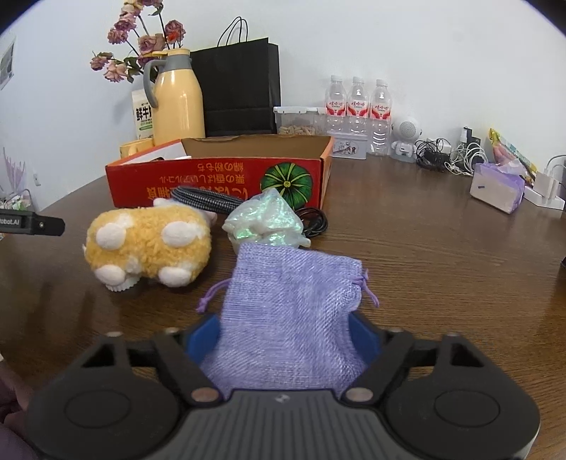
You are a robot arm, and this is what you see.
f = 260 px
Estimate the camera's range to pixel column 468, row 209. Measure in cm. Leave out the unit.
35.4
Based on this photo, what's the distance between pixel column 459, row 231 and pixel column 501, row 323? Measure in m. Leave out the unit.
0.166
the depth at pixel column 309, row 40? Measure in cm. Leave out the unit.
57.1
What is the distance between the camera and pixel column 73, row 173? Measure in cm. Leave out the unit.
99.5
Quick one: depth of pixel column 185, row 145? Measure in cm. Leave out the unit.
51.2
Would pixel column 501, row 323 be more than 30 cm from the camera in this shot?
No
